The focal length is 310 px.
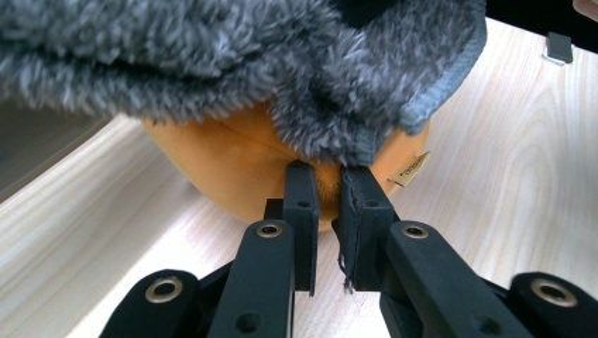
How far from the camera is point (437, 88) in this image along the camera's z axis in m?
0.090

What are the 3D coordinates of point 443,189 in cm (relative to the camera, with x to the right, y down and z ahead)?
(9.3, 1.3, 19.6)

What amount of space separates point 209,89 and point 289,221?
3.8 centimetres

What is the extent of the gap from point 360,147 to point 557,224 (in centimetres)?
17.6

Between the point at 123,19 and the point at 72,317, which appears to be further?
the point at 72,317

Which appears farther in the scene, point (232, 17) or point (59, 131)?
point (59, 131)

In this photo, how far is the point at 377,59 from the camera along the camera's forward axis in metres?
0.088

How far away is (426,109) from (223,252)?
0.124 metres

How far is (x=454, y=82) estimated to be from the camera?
91mm

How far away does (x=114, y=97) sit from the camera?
7.4cm

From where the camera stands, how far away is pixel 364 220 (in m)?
0.073

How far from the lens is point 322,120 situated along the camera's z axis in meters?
0.100

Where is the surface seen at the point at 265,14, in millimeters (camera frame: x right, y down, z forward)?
(-8, -37, 74)

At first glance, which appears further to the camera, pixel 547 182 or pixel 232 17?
pixel 547 182

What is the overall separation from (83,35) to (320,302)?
141 mm

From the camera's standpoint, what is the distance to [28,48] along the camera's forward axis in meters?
0.070

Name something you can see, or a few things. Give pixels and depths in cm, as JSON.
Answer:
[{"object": "orange ball", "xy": [240, 169], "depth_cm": 10.3}]

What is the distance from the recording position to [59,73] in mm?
72
